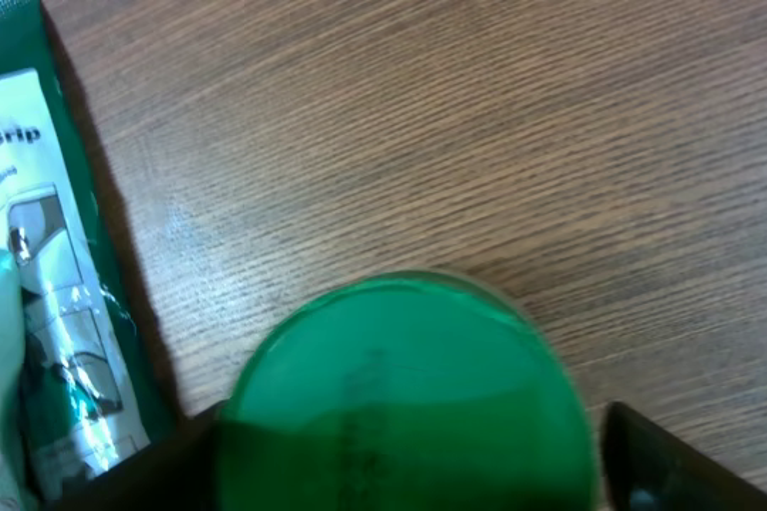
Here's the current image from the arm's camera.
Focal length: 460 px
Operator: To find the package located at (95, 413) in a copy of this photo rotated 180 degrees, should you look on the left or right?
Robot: Right.
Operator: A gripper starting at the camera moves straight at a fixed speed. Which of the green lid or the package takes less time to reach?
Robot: The green lid.
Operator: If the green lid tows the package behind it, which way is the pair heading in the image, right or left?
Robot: Right.
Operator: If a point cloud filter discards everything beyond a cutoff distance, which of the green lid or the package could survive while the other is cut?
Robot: The green lid.
